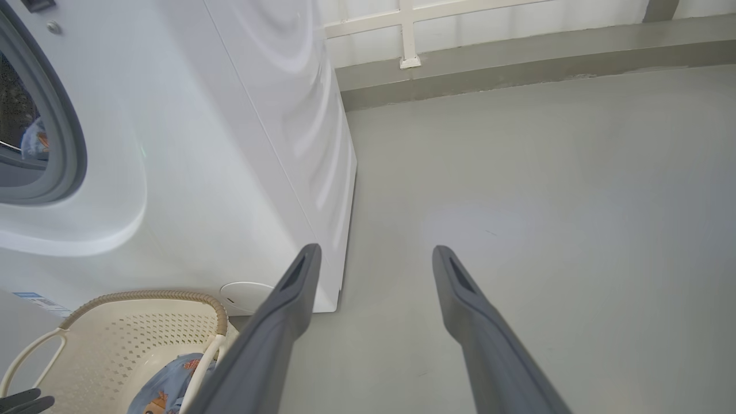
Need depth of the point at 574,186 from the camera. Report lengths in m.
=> Approximately 0.55 metres.
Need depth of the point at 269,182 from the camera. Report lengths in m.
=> Approximately 0.27 metres.
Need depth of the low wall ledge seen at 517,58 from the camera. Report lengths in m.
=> Approximately 0.86 metres.
